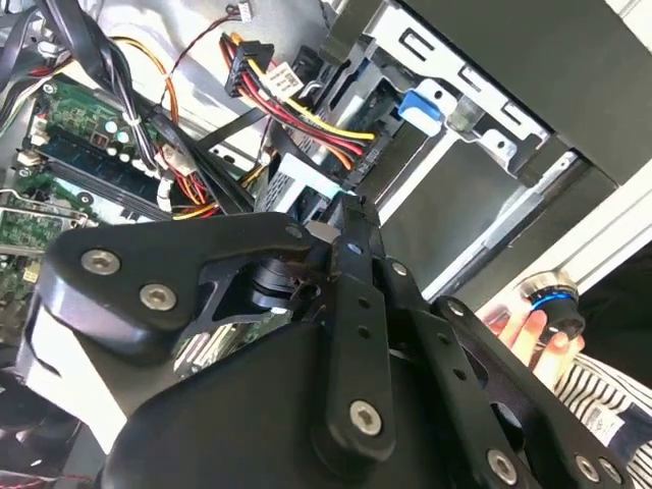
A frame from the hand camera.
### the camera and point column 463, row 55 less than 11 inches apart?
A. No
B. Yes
B. Yes

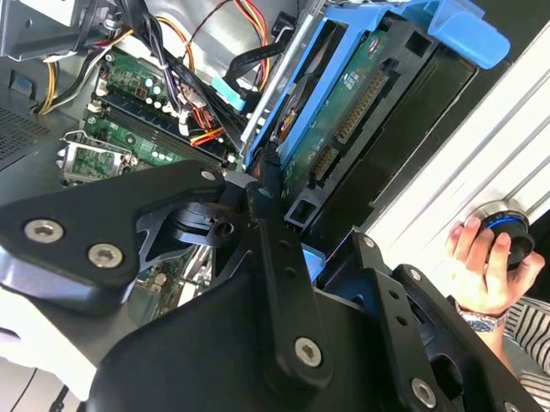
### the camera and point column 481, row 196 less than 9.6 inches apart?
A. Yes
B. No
B. No

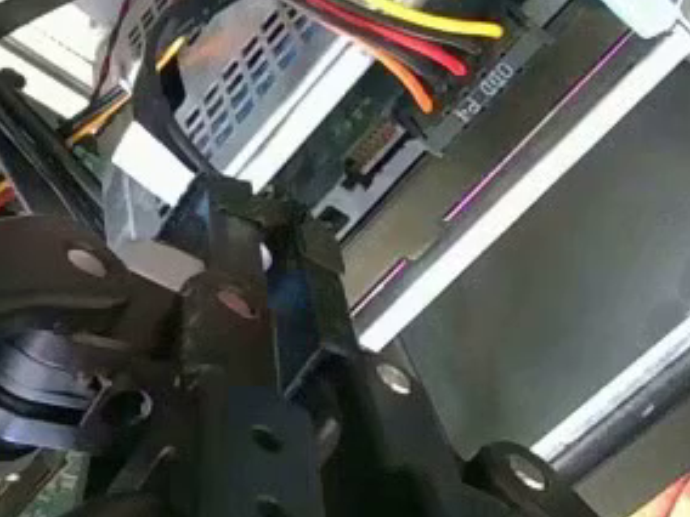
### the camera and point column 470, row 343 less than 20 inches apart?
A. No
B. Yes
B. Yes

